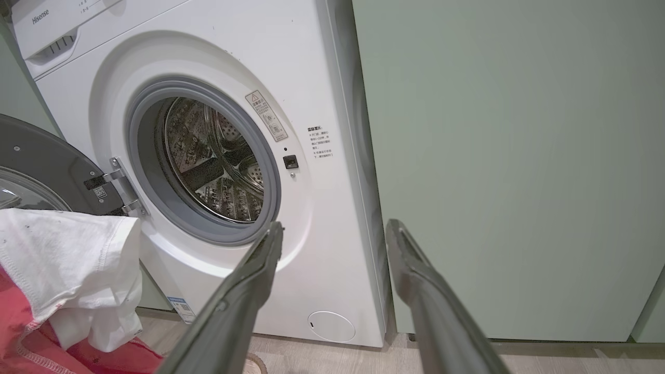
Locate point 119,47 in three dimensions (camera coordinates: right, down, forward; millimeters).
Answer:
(-341, -227, 390)

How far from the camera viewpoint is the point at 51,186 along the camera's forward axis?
417 millimetres

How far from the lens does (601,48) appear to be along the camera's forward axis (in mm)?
256

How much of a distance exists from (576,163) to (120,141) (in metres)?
0.76

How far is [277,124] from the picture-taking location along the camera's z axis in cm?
39.4

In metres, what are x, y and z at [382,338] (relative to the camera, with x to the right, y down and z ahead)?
(0.113, 0.333, 0.557)

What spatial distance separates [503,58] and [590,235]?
285mm

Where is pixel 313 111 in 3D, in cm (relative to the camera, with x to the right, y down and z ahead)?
(-2.6, -10.6, 35.3)

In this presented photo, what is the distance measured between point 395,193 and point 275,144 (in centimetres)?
20.6

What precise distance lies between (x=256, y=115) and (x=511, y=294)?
20.33 inches

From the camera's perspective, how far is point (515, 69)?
0.28m

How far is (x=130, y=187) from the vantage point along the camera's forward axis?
0.55 m

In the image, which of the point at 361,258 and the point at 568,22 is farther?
the point at 361,258

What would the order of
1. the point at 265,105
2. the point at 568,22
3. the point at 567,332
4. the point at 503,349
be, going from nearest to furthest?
the point at 568,22 < the point at 265,105 < the point at 567,332 < the point at 503,349

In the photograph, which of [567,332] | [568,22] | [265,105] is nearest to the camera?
[568,22]

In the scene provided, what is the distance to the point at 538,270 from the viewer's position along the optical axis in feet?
1.28

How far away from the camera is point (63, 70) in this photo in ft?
1.43

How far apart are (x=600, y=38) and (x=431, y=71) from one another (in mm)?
177

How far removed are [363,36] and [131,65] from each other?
39.0cm

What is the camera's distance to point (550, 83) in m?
0.28

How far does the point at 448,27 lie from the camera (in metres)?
0.28

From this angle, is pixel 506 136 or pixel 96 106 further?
pixel 96 106
